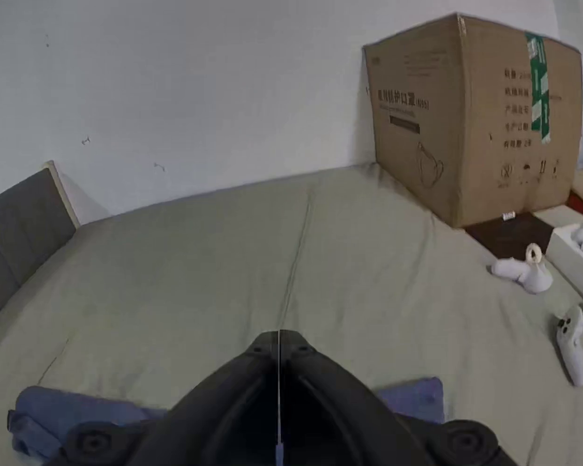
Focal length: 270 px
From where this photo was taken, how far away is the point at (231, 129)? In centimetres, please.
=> ~98.9 centimetres
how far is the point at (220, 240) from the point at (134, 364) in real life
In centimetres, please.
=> ~40.0 centimetres
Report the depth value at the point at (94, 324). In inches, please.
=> ~18.4 inches
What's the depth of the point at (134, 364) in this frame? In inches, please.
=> ~14.7 inches
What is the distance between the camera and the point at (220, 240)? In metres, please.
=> ~0.705 metres
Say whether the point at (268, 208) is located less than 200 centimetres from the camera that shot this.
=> Yes
